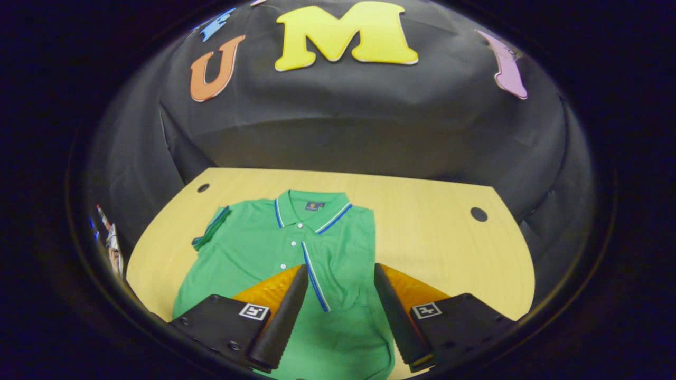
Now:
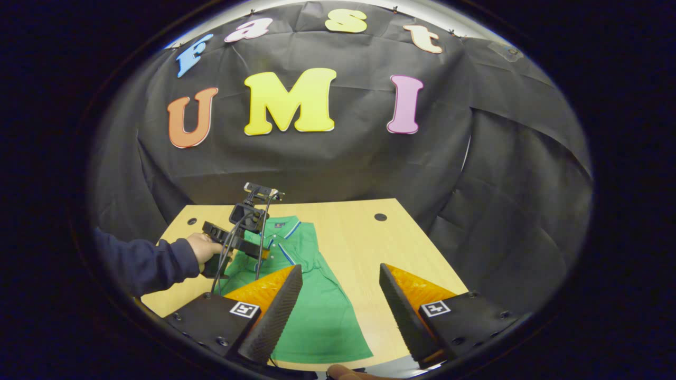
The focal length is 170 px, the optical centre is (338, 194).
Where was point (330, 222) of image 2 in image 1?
[401, 213]
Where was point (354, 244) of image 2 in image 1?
[436, 265]
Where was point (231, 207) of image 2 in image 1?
[255, 171]
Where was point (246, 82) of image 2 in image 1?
[279, 19]
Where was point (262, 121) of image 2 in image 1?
[300, 51]
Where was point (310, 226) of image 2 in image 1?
[366, 215]
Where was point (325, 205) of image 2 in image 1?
[396, 182]
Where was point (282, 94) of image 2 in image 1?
[330, 21]
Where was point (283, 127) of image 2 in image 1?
[333, 56]
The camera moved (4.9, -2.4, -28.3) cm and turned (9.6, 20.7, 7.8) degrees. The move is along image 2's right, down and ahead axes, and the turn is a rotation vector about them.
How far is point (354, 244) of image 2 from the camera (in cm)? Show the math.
In image 1: (436, 265)
Lens distortion: too large to triangulate
Estimated depth ≈ 54.6 cm
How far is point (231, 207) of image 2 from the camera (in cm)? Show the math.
In image 1: (255, 171)
Lens distortion: too large to triangulate
Estimated depth ≈ 69.3 cm
